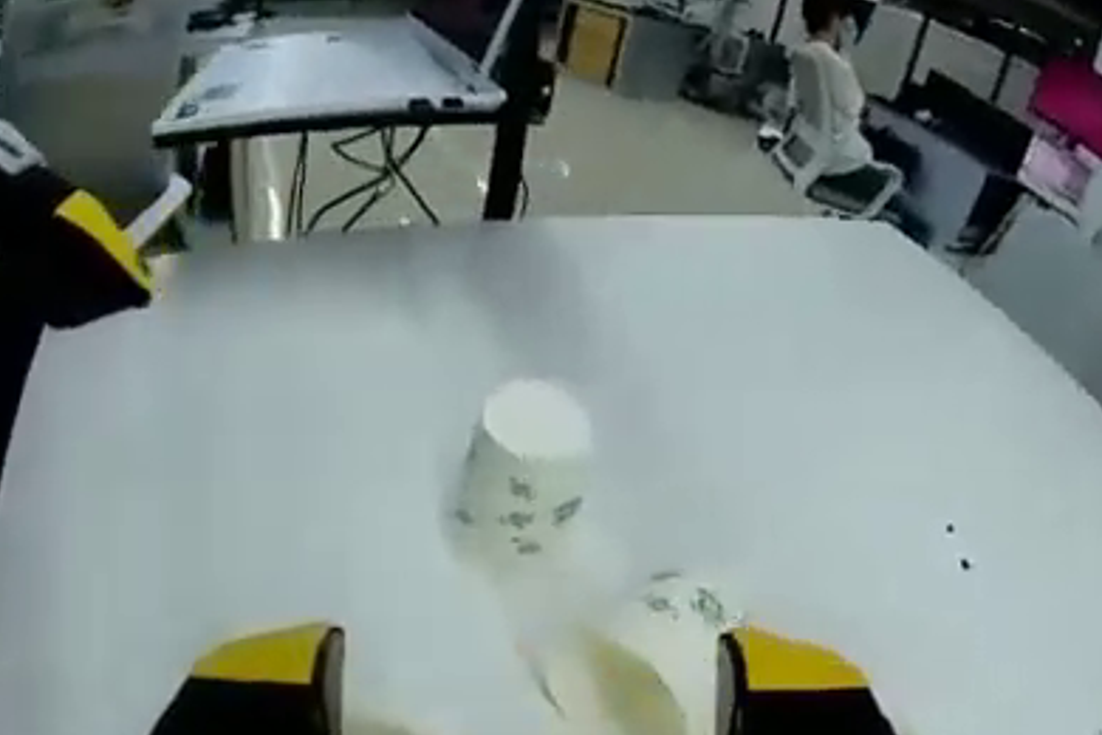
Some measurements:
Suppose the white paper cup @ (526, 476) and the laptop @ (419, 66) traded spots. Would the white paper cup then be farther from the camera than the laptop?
Yes

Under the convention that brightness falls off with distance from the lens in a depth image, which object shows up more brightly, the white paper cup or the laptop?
The white paper cup

